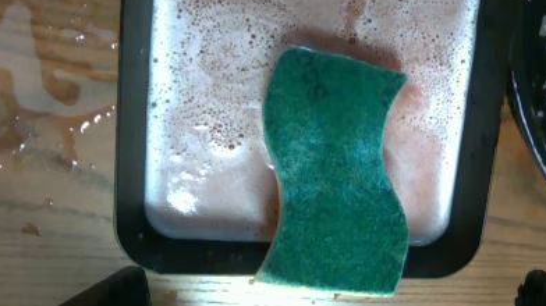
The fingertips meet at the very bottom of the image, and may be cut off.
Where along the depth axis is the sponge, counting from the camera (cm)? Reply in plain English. Approximately 23 cm.
